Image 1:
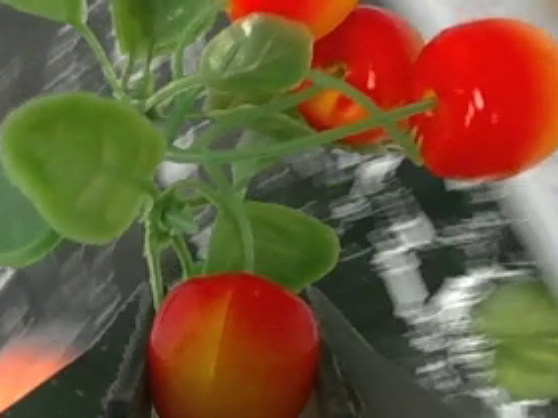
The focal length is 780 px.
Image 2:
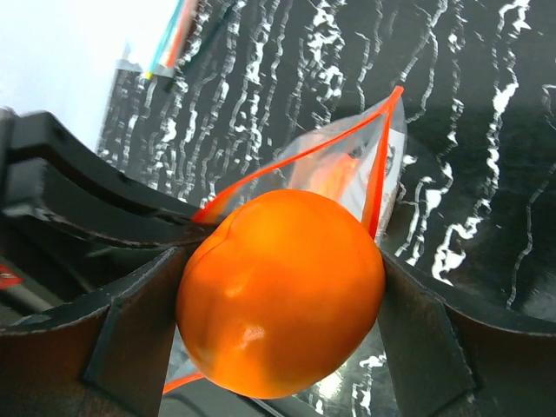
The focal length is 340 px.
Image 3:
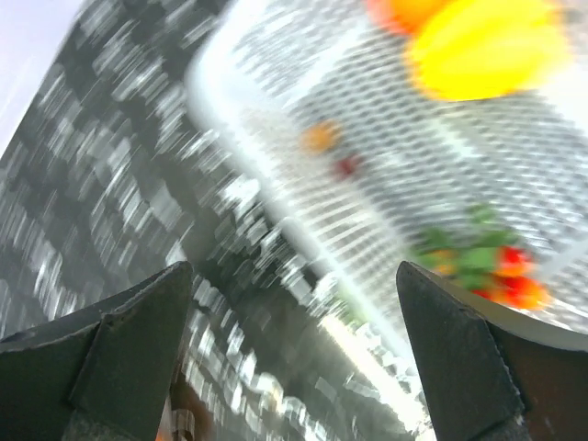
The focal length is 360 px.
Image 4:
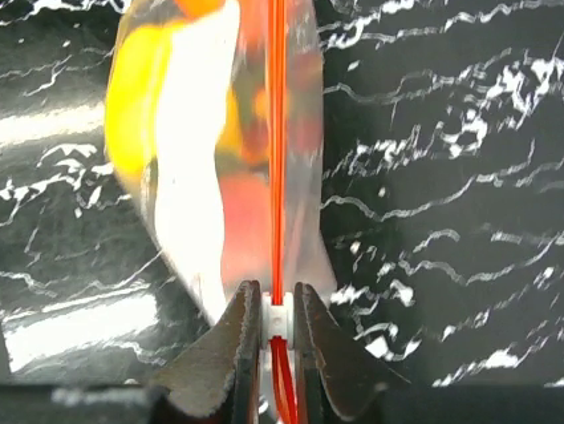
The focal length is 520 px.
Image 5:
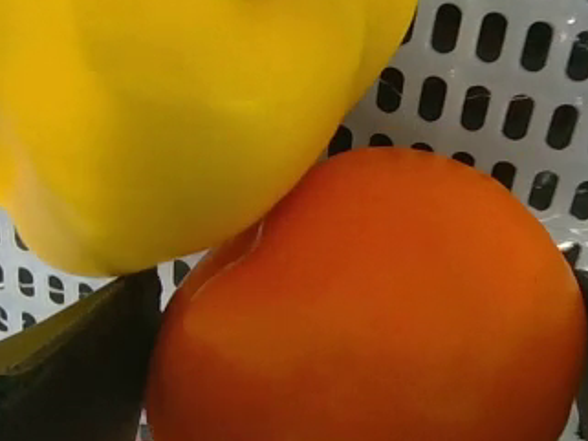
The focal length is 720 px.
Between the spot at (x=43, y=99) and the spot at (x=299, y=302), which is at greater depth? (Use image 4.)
the spot at (x=43, y=99)

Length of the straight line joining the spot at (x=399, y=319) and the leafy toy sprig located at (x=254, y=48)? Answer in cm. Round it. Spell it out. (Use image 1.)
thirty centimetres

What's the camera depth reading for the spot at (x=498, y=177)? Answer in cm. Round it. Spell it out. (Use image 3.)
thirty centimetres

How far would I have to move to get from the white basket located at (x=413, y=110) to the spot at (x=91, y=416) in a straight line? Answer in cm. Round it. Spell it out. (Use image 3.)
thirty-three centimetres

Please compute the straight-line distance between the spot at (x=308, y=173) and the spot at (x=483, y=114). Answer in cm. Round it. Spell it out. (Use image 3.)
sixteen centimetres

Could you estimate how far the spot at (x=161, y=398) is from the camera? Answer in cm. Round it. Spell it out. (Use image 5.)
twelve centimetres

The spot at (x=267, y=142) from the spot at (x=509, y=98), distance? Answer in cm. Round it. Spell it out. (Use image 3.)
twenty-one centimetres

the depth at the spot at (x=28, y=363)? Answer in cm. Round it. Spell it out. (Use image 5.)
ten centimetres

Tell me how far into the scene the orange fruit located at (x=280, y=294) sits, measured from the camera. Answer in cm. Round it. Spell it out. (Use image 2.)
ten centimetres

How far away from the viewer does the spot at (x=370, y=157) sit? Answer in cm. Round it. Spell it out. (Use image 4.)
forty-one centimetres

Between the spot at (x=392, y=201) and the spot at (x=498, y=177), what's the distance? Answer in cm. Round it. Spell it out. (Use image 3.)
nine centimetres

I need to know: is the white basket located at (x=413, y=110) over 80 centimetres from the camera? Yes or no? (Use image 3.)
no

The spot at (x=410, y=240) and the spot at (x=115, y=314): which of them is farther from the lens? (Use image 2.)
the spot at (x=410, y=240)

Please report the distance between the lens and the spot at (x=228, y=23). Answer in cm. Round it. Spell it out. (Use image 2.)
fifty-four centimetres

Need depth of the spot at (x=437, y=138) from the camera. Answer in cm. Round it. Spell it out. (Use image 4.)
forty-two centimetres

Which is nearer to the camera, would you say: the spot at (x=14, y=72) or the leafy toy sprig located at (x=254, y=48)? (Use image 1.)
the leafy toy sprig located at (x=254, y=48)

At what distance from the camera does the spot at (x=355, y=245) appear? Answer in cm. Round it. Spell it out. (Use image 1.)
forty-two centimetres

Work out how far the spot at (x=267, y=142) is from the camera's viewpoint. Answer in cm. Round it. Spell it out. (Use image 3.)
thirty-two centimetres

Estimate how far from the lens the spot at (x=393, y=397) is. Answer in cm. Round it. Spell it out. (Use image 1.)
nine centimetres

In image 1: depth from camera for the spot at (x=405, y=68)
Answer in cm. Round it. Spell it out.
thirteen centimetres

